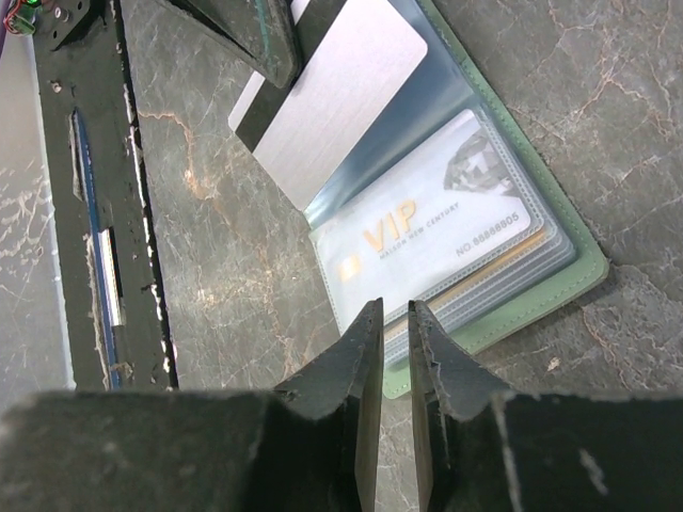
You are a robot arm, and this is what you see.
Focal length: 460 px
The distance between the lens and the whitish credit card at (438,213) is 17 centimeters.
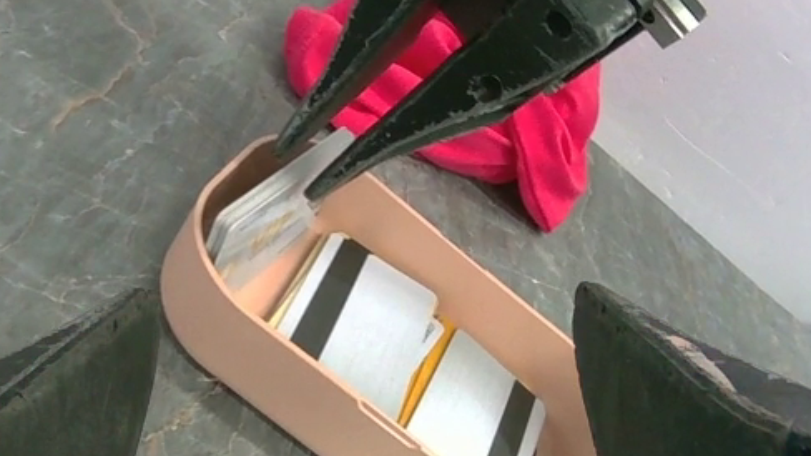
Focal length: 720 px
The distance between the lens and the red-pink cloth at (529,150) is 39 centimeters.
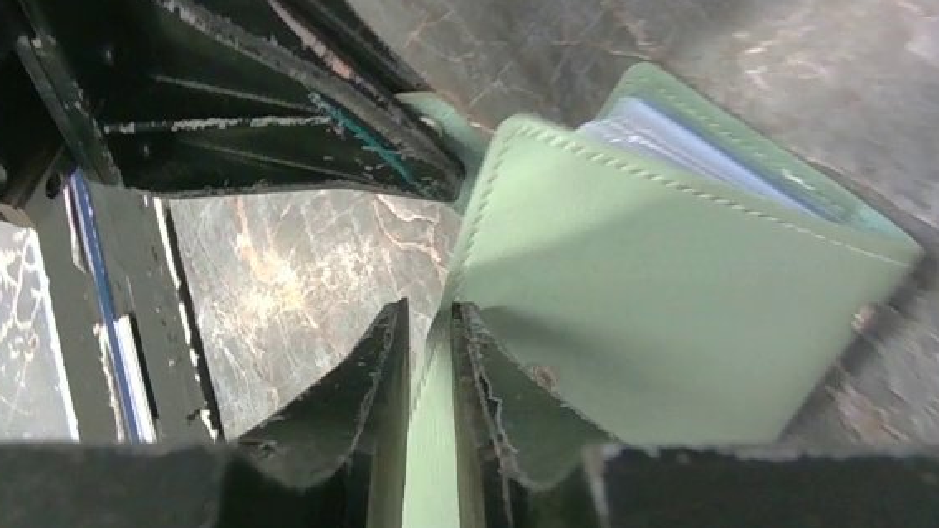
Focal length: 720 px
The distance between the lens and the sage-green card holder at (671,270) is 14 centimeters.
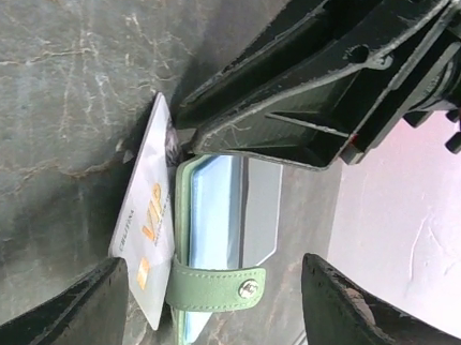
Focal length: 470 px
The distance between the lens and the card holder at (203,289) is 21 centimeters.
